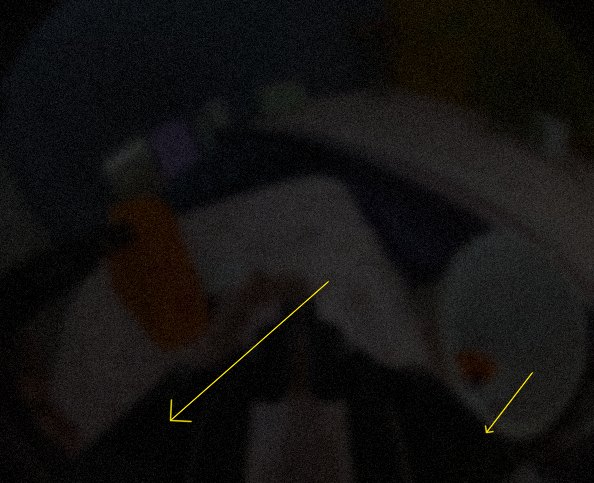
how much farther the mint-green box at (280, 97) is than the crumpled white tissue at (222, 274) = 414 mm.
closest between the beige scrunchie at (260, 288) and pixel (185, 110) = The beige scrunchie at (260, 288).
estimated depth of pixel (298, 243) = 316 mm.
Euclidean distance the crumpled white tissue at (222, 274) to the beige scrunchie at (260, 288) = 194 mm.
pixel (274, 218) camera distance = 371 mm.
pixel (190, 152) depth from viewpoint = 784 mm.
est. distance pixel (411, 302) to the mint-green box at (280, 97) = 822 mm.
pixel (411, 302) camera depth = 221 mm.
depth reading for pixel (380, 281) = 241 mm.
